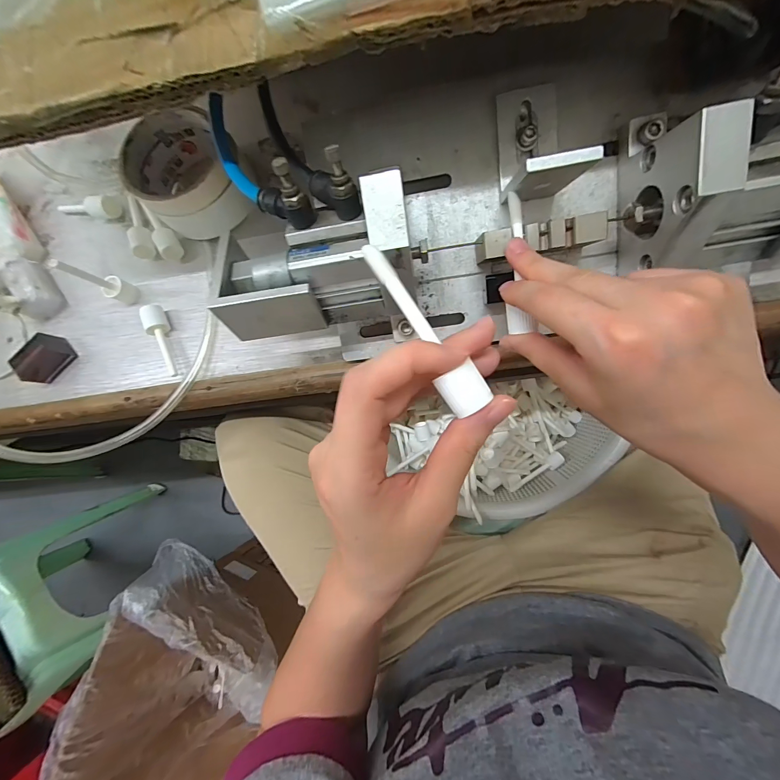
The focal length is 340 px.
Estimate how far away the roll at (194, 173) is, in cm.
28.4
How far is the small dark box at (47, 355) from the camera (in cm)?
30.4
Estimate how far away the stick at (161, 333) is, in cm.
29.4
